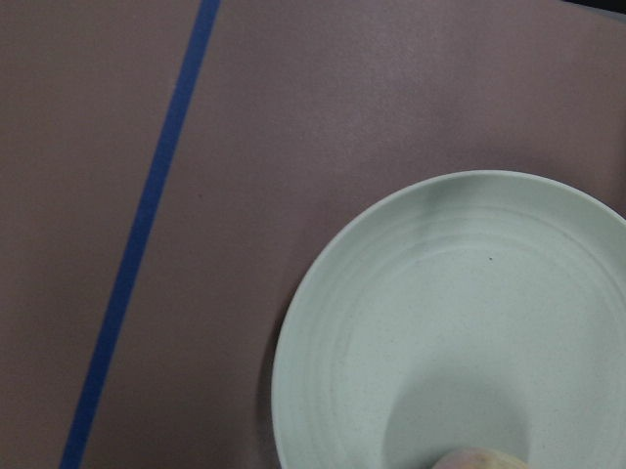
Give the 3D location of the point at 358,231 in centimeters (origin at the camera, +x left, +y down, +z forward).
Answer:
(-2.5, -0.1, 24.4)

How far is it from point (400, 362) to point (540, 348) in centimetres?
8.3

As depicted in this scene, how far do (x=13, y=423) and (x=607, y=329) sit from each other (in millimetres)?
346

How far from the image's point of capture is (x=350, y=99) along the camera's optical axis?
0.271 meters

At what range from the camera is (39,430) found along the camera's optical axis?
254 millimetres

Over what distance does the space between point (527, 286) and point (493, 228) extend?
0.133 feet

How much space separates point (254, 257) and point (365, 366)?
3.48 inches

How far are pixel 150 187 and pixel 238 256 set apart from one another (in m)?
0.065

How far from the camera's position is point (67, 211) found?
0.259 m

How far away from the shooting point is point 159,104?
0.868 feet

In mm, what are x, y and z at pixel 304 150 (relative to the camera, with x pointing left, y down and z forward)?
(5, -49, 268)

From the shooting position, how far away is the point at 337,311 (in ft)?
0.819

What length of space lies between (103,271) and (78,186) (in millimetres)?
51

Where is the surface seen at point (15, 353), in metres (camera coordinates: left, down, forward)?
(0.169, 0.068, 0.255)

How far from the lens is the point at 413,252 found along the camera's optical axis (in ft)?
0.841

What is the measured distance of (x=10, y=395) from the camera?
254mm

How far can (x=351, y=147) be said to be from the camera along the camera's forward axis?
0.269m

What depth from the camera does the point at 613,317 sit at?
0.263 metres
